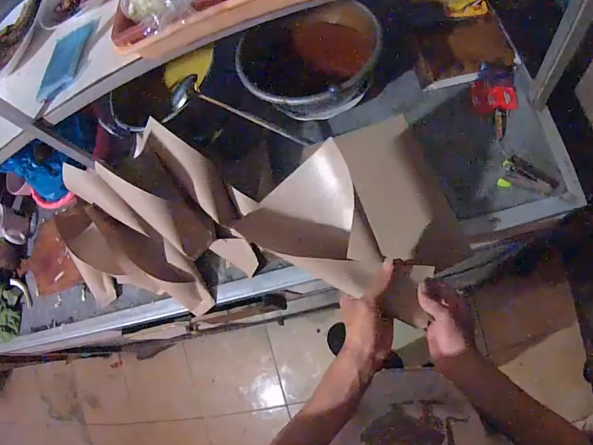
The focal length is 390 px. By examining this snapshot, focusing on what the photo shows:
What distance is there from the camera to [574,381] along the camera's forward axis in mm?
1059

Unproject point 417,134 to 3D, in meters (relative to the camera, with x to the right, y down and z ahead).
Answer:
(0.201, -0.151, 0.624)

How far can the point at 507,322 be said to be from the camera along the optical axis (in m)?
1.260

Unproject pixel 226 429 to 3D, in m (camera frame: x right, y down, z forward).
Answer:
(-0.339, 0.880, 1.497)

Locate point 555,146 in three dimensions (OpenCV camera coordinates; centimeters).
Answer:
(43.8, -13.9, 55.0)

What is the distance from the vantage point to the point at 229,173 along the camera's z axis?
0.619 m

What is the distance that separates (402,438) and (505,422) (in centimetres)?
13.5

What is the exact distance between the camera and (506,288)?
1.226m

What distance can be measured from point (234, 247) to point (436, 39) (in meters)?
0.543

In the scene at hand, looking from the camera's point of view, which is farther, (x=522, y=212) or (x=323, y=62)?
(x=323, y=62)

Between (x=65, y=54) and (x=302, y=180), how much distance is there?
38.3cm

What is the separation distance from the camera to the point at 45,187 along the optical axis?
0.699 meters

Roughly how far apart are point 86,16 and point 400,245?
0.597 metres

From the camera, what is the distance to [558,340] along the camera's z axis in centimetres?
116.3

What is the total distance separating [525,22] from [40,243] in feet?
3.833

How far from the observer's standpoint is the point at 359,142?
0.642 meters

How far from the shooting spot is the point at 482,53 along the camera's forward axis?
62.6 centimetres

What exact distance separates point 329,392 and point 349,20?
0.599m

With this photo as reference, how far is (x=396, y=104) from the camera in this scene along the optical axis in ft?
2.103
